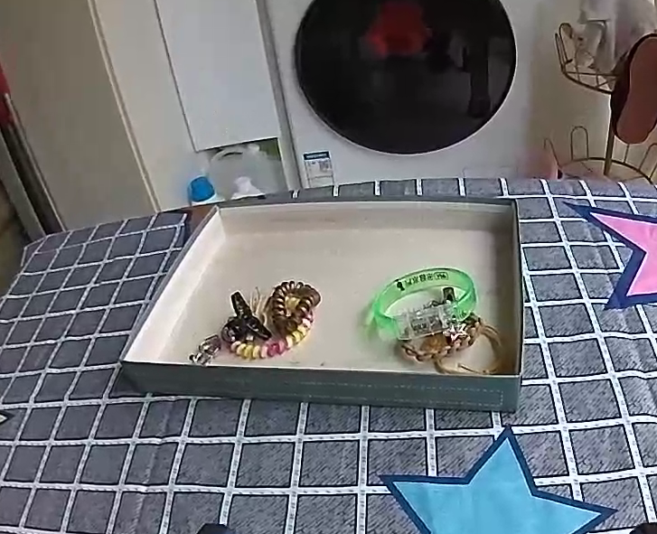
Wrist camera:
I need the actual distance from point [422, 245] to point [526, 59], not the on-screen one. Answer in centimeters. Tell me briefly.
91 centimeters or so.
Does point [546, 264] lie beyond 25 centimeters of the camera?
yes
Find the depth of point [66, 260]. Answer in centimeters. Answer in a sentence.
I'd say 61 centimeters.
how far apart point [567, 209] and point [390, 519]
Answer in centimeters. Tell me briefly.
Just about 36 centimeters.
